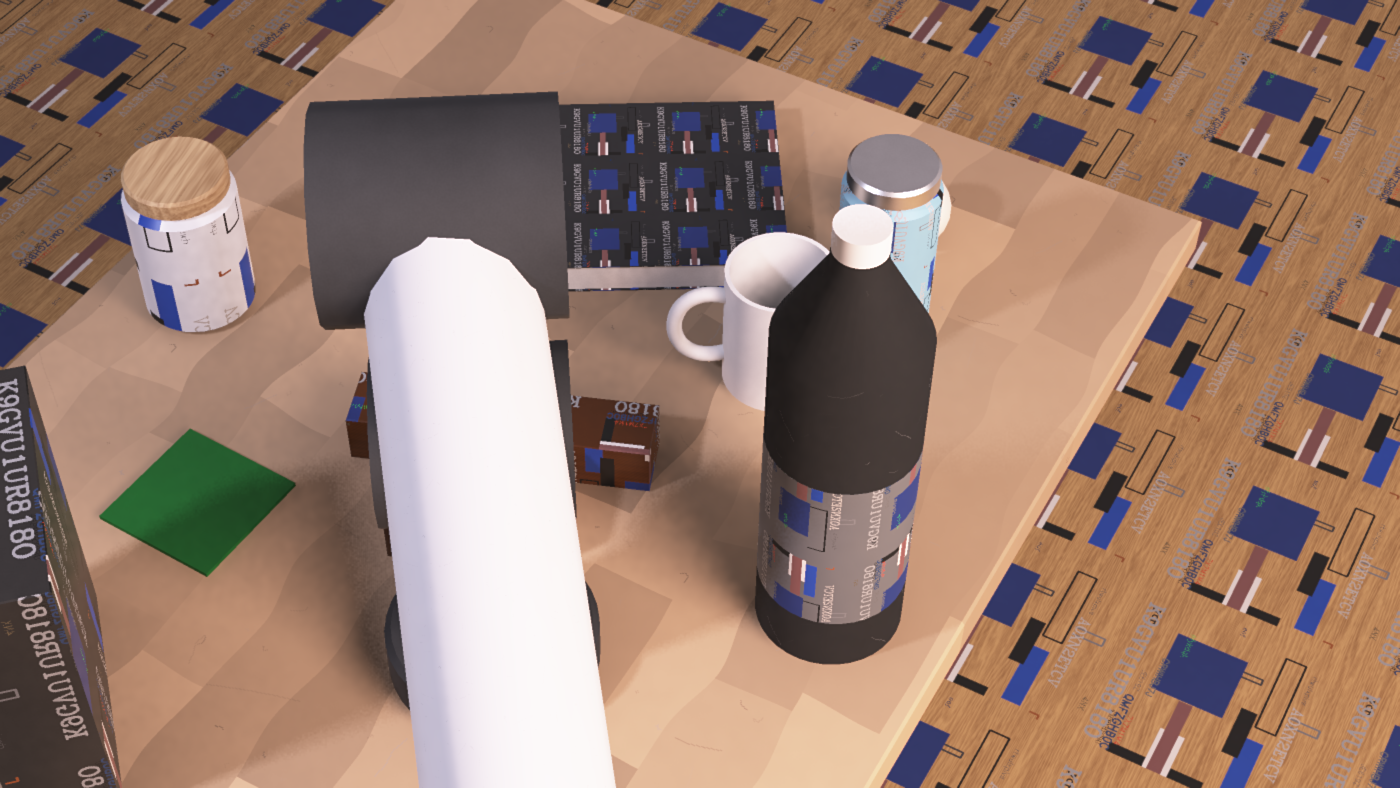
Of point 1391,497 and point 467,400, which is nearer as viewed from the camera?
point 467,400

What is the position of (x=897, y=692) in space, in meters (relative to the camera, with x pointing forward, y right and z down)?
(1.290, 0.115, 0.173)

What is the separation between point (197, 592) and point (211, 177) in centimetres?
26.7

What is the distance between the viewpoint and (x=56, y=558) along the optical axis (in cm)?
113.6

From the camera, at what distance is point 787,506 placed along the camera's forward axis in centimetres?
121.5

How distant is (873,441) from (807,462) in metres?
0.040

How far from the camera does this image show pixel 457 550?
32.81 inches

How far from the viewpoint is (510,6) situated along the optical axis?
5.640 feet

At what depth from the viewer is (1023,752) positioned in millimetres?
2258

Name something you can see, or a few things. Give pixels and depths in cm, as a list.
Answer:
- tile (197,502): 137.6 cm

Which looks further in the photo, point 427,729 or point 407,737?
point 407,737

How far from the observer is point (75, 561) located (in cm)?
123.8

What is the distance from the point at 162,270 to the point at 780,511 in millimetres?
464

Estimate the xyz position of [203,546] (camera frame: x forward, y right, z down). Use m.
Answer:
(1.353, -0.302, 0.093)

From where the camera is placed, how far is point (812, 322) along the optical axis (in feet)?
3.702

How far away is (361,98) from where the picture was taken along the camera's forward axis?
164.3 cm

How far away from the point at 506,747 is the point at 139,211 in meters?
0.706

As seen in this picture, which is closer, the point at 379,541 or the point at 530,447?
the point at 530,447
